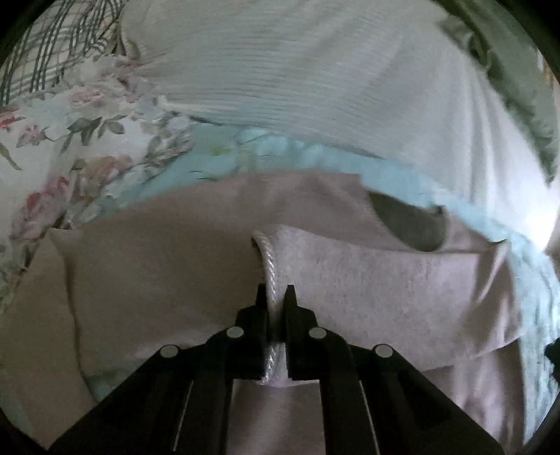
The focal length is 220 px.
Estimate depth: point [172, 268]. 169 mm.
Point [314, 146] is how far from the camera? 304 mm.
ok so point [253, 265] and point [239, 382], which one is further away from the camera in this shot Point [253, 265].
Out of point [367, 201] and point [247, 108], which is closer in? Point [367, 201].
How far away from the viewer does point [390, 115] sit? 262 mm.
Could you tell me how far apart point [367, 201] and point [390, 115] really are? 160 mm.
